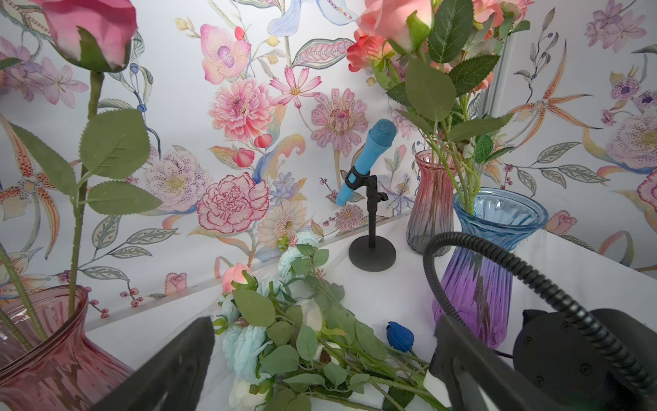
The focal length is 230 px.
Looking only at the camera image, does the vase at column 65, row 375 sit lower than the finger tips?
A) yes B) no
A) yes
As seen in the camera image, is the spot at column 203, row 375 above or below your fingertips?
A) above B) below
B) below
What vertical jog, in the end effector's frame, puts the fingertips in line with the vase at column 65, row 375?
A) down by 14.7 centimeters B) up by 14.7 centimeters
A) down by 14.7 centimeters
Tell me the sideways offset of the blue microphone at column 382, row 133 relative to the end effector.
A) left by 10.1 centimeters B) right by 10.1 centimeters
B) right by 10.1 centimeters
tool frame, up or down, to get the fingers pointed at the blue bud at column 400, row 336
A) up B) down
B) down
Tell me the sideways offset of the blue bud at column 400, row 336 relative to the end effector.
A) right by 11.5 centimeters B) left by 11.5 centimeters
A) right by 11.5 centimeters
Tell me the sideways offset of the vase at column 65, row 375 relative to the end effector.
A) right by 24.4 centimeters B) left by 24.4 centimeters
B) left by 24.4 centimeters
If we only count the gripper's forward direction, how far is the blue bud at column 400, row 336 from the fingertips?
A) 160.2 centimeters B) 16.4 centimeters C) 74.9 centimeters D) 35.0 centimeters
B) 16.4 centimeters
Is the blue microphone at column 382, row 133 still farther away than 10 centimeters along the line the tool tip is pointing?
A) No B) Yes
B) Yes
